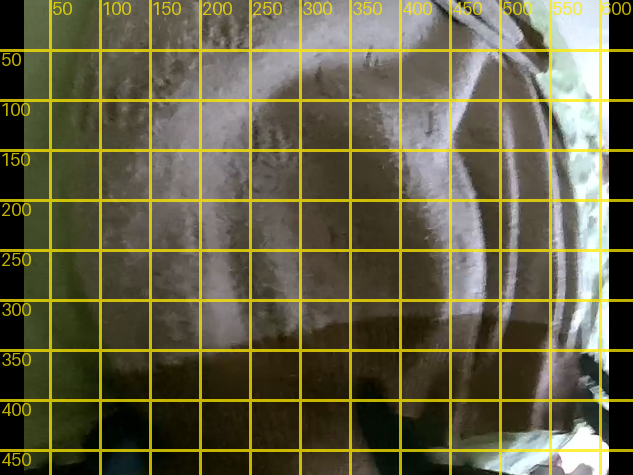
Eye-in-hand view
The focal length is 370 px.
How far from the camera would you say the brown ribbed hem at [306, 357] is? 4.1 inches
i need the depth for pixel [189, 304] 3.5 inches
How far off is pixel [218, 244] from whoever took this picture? 3.8 inches
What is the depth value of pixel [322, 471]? 3.9 inches
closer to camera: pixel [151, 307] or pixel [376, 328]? Pixel [151, 307]
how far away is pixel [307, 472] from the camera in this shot 3.8 inches
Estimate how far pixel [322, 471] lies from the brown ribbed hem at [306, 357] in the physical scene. 1.5 inches
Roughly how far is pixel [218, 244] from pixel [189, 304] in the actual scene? 0.7 inches
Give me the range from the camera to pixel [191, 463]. 3.5 inches
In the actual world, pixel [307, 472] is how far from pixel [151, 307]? 2.7 inches
